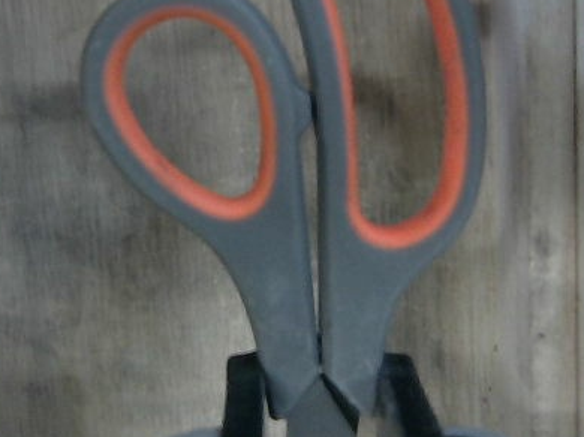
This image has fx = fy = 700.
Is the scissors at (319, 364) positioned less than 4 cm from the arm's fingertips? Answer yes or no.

yes

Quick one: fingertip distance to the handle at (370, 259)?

4.1 cm

